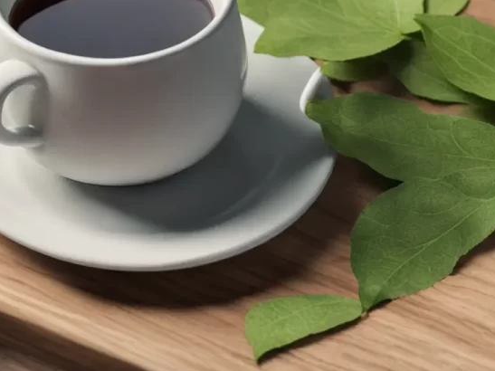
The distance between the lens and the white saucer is 0.576 m.
